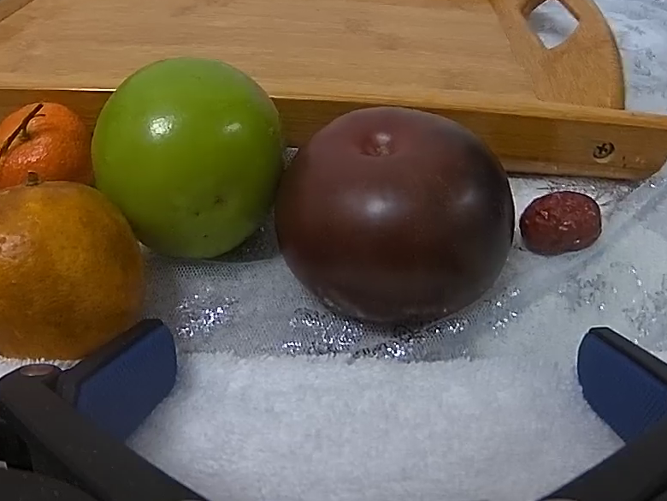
Along the camera's viewing axis, the green apple @ (188,158) is 6.3 inches out.
The physical width of the dark purple fruit @ (395,226) comes out to 2.5 inches.
Of the empty wooden tray @ (256,38) and the dark purple fruit @ (395,226), the camera is closer to the dark purple fruit.
